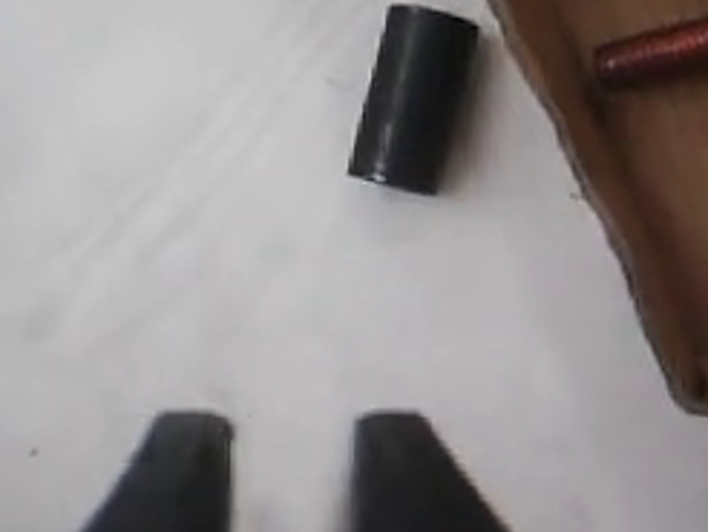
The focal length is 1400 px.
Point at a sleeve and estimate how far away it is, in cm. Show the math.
Location: (413, 96)
Opposite edges: (394, 189), (439, 11)
Span in pixels = sqrt((439 - 394)^2 + (189 - 11)^2) = 184 px
Actual span: about 3.5 cm
Depth = focal length * actual span / span in pixels = 1400 * 3.5 / 184 = 26.6 cm
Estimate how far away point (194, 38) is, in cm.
29.1
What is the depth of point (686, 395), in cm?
22.6
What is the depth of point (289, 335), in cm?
27.7
